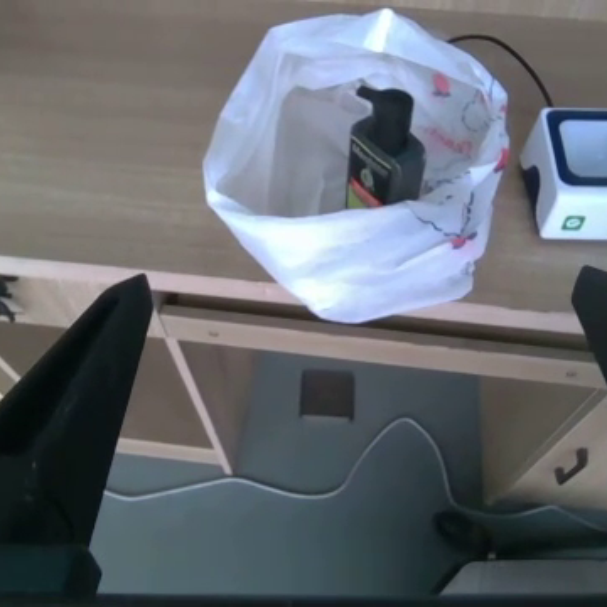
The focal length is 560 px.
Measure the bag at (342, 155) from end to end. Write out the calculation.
Actual size ≈ 26.1 cm
Edge pixels: (233, 91), (486, 239)
Size in pixels = √((486 − 233)² + (239 − 91)²) = 293 px
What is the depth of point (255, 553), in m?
1.035
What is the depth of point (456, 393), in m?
1.204
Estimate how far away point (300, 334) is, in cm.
58.5
